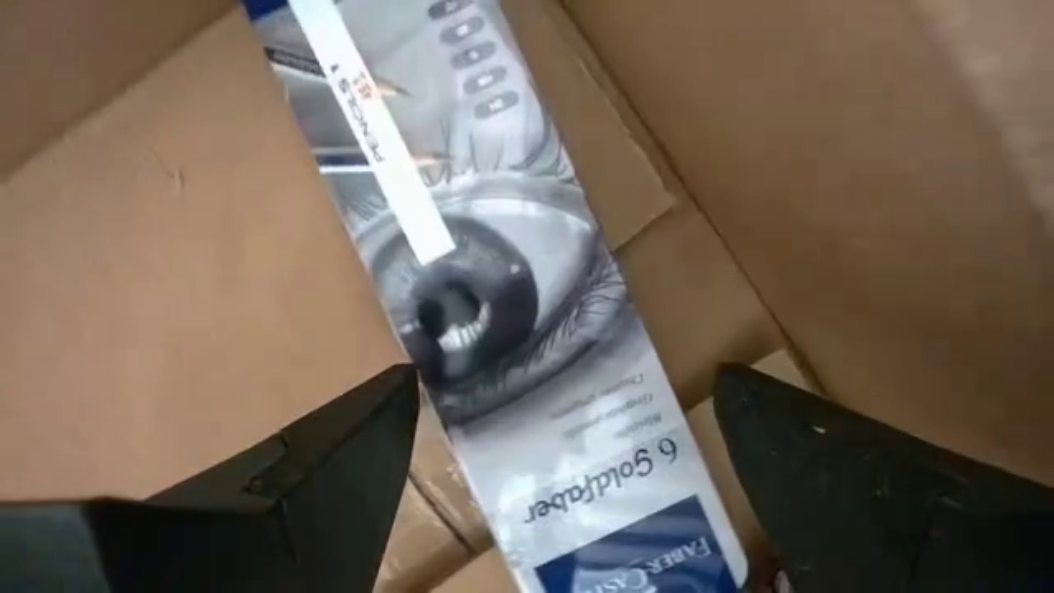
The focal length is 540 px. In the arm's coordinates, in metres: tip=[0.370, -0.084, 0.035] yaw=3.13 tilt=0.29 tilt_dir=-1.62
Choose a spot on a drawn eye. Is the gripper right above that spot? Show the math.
Drawn eye: at (527, 353)
Where the gripper would land: (571, 378)
Offset right in the picture ≈ -0.010 m
Offset up in the picture ≈ 0.005 m
Picture right, in the arm's axes = (cos(yaw), sin(yaw)) = (cos(3.13), sin(3.13)) = (-1.000, 0.012)
Picture up, in the arm's axes = (-sin(yaw), cos(yaw)) = (-0.012, -1.000)
Move = offset right × picture right + offset up × picture up = -0.010 × (-1.000, 0.012) + 0.005 × (-0.012, -1.000) = (0.010, -0.005) m
Goal = tip + move = (0.370, -0.084) + (0.010, -0.005) = (0.380, -0.089) m
Length of the move = √(0.010² + (-0.005)²) = 0.011 m
Lined up (within 0.02 m)? 0.011 < 0.02, so yes
